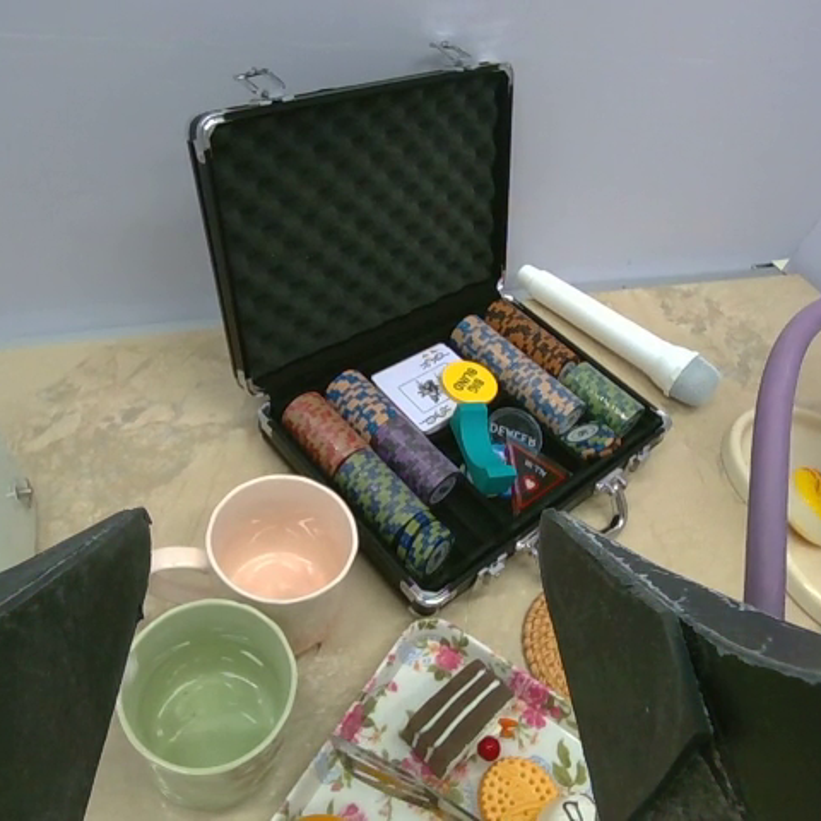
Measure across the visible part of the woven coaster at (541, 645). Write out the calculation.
Real size ≈ 5.6 cm
Edges: (529, 607), (550, 689)
Size in pixels = √((550 - 529)² + (689 - 607)²) = 85 px
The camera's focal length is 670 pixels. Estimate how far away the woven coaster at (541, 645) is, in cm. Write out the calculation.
Depth = focal length × real size / size in pixels = 670 × 5.6 / 85 = 44.1 cm
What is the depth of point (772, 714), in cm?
6.2
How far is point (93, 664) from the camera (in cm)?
11.7
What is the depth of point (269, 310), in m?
0.512
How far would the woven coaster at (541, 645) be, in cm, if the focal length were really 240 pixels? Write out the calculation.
Depth = focal length × real size / size in pixels = 240 × 5.6 / 85 = 15.8 cm
